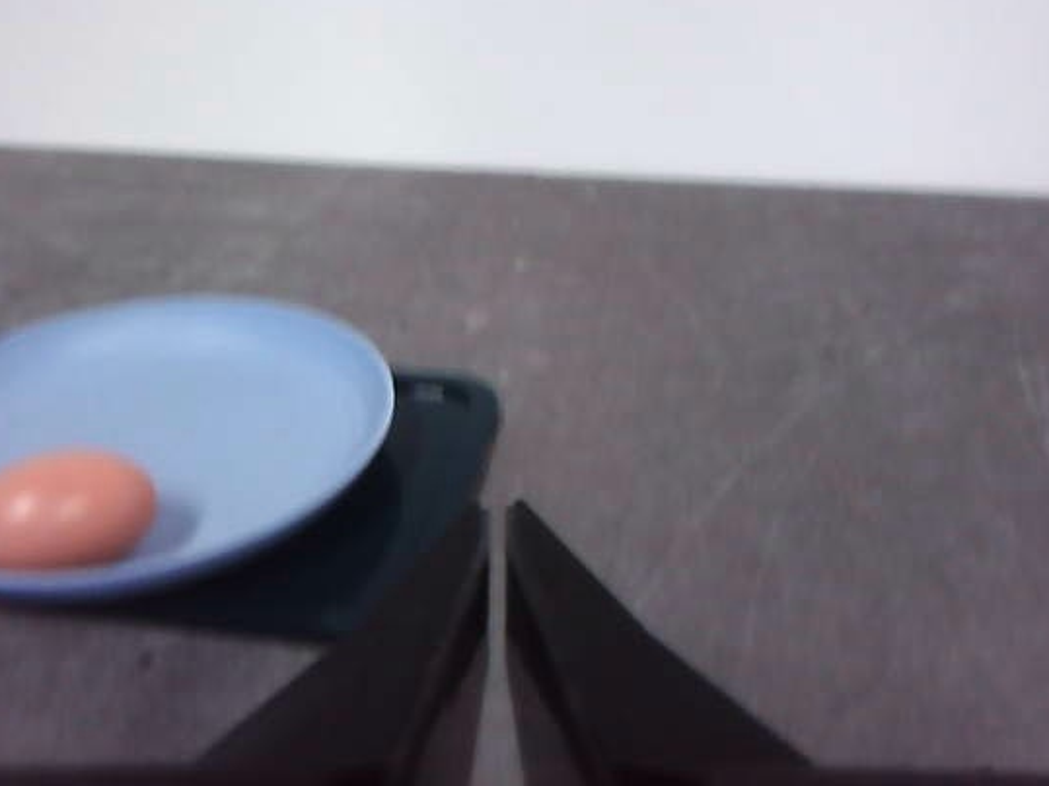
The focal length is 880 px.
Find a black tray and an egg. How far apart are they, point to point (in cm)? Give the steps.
Black tray: pixel (310, 590), depth ≈ 30.1 cm
Egg: pixel (69, 508), depth ≈ 28.0 cm
Offset in the image plane ≈ 7.9 cm
Depth offset = 30.1 - 28.0 = 2.1 cm
Total distance = √(offset in the image plane² + depth offset²) = √(7.9² + 2.1²) = 8.2 cm
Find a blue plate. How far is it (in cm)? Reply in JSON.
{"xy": [253, 405], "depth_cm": 39.3}
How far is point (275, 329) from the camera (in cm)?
42.5
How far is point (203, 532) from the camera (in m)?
0.323
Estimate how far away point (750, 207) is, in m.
0.671
